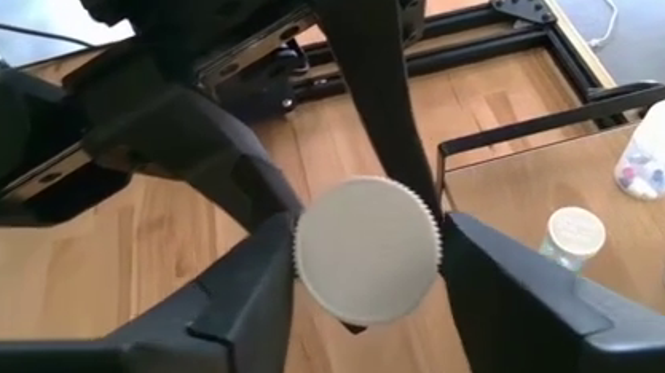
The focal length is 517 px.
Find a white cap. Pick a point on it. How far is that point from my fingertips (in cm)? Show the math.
Where the fingertips would meet: pixel (377, 231), depth ≈ 10.9 cm
White cap: pixel (366, 252), depth ≈ 9.9 cm
Forward = object depth − fingertip depth = 9.9 − 10.9 = -1.0 cm
Right of the fingertips ≈ -0.3 cm
Down from the fingertips ≈ 0.2 cm
Distance = √(forward² + right² + down²) = √((-1.0)² + (-0.3)² + 0.2²) = 1.1 cm
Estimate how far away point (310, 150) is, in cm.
55.6
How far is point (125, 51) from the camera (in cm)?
13.3
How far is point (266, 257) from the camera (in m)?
0.08
